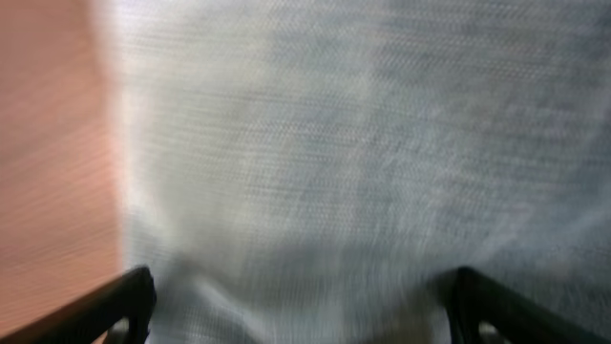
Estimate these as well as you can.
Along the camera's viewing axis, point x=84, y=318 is 0.07 meters out.
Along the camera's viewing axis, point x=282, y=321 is 0.11 meters out.
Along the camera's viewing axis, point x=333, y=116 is 0.10 meters out.
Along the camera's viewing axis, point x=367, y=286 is 0.10 meters out.
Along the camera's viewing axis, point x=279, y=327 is 0.11 meters out.
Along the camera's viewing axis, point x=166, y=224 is 0.11 meters out.
